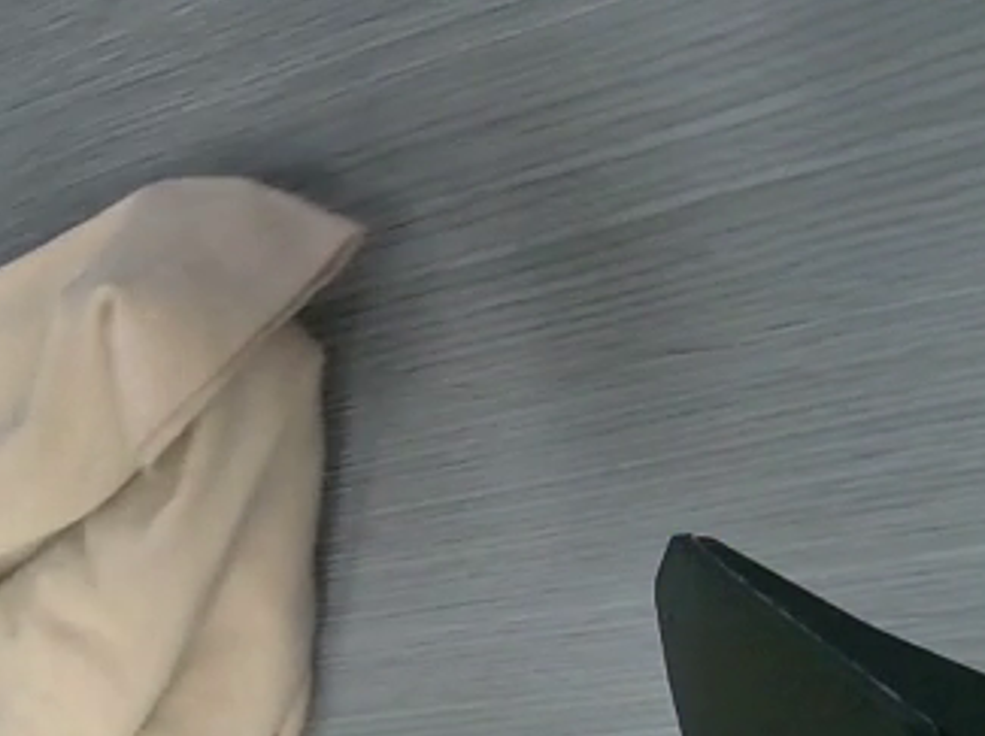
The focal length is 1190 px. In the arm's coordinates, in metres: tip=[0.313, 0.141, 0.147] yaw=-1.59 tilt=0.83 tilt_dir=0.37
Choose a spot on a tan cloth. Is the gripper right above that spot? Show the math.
Tan cloth: at (107, 404)
Spot straight below the gripper: (539, 439)
Gap right in the picture ≈ -0.077 m
Gap up in the picture ≈ 0.011 m
Picture right, in the arm's axes = (cos(yaw), sin(yaw)) = (cos(-1.59), sin(-1.59)) = (-0.019, -1.000)
Picture up, in the arm's axes = (-sin(yaw), cos(yaw)) = (1.000, -0.019)
Move = gap right · picture right + gap up · picture up = -0.077 · (-0.019, -1.000) + 0.011 · (1.000, -0.019) = (0.012, 0.077) m
New position = tip + move = (0.313, 0.141) + (0.012, 0.077) = (0.325, 0.218) m
Length of the move = √(0.012² + 0.077²) = 0.078 m
Lined up (within 0.02 m)? 0.078 ≥ 0.02, so no
